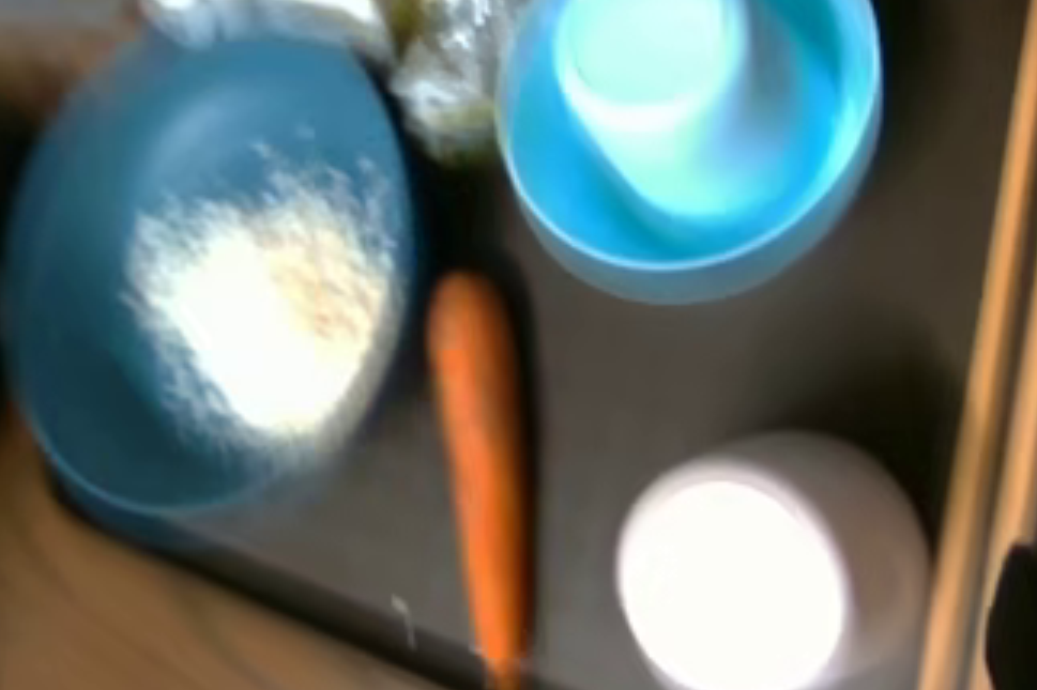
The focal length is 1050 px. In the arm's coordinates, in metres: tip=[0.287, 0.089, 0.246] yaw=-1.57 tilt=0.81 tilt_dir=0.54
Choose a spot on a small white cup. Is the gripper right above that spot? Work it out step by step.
Small white cup: at (672, 69)
Spot straight below the gripper: (806, 568)
Error right in the image ~ -0.026 m
Error up in the image ~ 0.127 m
Image right, in the arm's axes = (cos(yaw), sin(yaw)) = (cos(-1.57), sin(-1.57)) = (0.001, -1.000)
Image up, in the arm's axes = (-sin(yaw), cos(yaw)) = (1.000, 0.001)
Move = error right * image right + error up * image up = -0.026 * (0.001, -1.000) + 0.127 * (1.000, 0.001) = (0.127, 0.026) m
Target = tip + move = (0.287, 0.089) + (0.127, 0.026) = (0.414, 0.115) m
Length of the move = sqrt(0.127**2 + 0.026**2) = 0.130 m
Lined up (within 0.02 m)? 0.130 >= 0.02, so no
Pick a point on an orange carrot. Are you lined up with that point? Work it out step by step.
Orange carrot: at (473, 351)
Spot straight below the gripper: (806, 568)
Error right in the image ~ -0.120 m
Error up in the image ~ 0.066 m
Image right, in the arm's axes = (cos(yaw), sin(yaw)) = (cos(-1.57), sin(-1.57)) = (0.001, -1.000)
Image up, in the arm's axes = (-sin(yaw), cos(yaw)) = (1.000, 0.001)
Move = error right * image right + error up * image up = -0.120 * (0.001, -1.000) + 0.066 * (1.000, 0.001) = (0.066, 0.120) m
Target = tip + move = (0.287, 0.089) + (0.066, 0.120) = (0.353, 0.209) m
Length of the move = sqrt(0.066**2 + 0.120**2) = 0.137 m
Lined up (within 0.02 m)? 0.137 >= 0.02, so no
